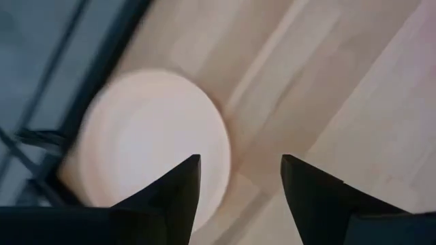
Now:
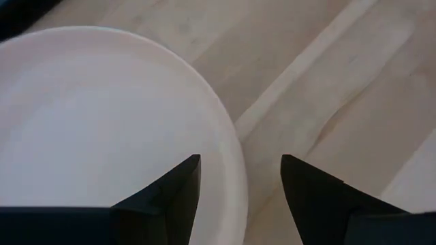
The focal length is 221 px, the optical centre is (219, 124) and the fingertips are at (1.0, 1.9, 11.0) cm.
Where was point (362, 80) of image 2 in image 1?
[303, 60]
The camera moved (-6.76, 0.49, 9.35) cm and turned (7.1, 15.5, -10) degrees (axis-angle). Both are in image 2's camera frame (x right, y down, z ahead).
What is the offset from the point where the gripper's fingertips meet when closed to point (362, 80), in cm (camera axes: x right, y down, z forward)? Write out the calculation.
In image 1: (303, 60)
Lens distortion: small
Corrected for the turn = (303, 60) rotated by (-7.1, -15.5, 10) degrees = (245, 101)
Shift in x = 245 - 362 = -117 px
Pixels from centre = 245 - 219 = 26 px
Depth = (focal length * move right - pixels from centre * move ahead) / shift = (221 * (-6.76) - 26 * 9.35) / (-117) = (-1493.96 - 243.1) / (-117) = -1737.06 / (-117) = 14.8 cm
Right of the camera = (x - centre x) * depth / focal length = (362 - 219) * 14.8 / 221 = 9.6 cm
Down from the camera = (y - centre y) * depth / focal length = (80 - 124) * 14.8 / 221 = -2.9 cm
Offset = (right, down, depth) - fingertips = (9.6, -2.9, 14.8) - (1.0, 1.9, 11.0) = (8.6, -4.8, 3.8) cm
Between the fingers? no
